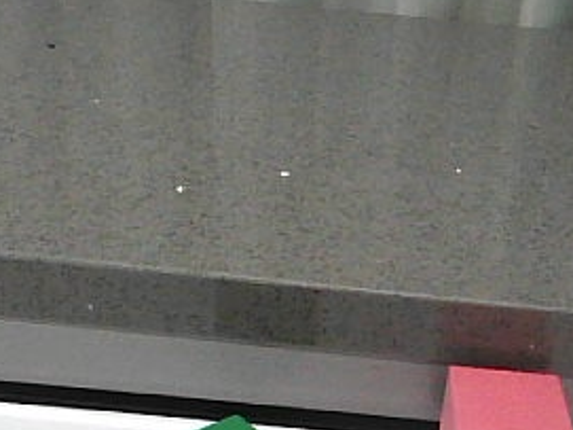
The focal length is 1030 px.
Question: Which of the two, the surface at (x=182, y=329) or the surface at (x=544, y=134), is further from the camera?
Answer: surface at (x=544, y=134)

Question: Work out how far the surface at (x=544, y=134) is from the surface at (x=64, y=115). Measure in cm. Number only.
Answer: 36.3

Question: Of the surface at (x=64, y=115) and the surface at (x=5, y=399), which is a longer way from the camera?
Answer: surface at (x=64, y=115)

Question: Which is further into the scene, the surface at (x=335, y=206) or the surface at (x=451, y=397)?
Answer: surface at (x=335, y=206)

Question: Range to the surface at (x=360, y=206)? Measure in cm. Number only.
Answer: 65.5

